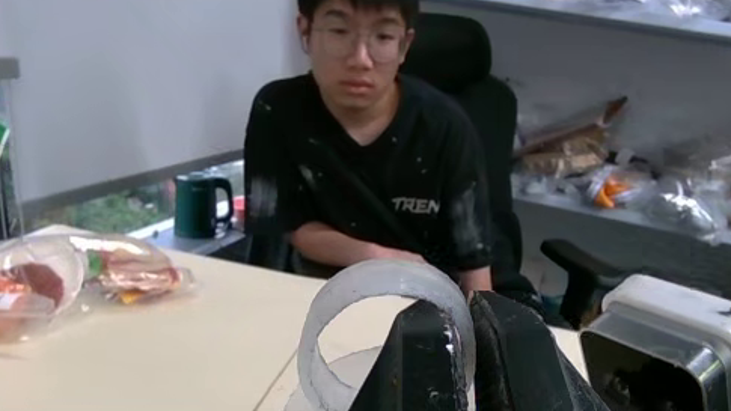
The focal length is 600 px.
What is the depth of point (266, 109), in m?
0.973
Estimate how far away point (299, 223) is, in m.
1.012
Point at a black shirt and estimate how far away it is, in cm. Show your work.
Position in the image: (409, 191)
Edges: (246, 175), (481, 175)
Apparent size = 481 - 246 = 235 px
Physical size ≈ 39.6 cm
Depth = focal length × physical size / apparent size = 600 × 39.6 / 235 = 101.1 cm
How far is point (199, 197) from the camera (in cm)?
147.4
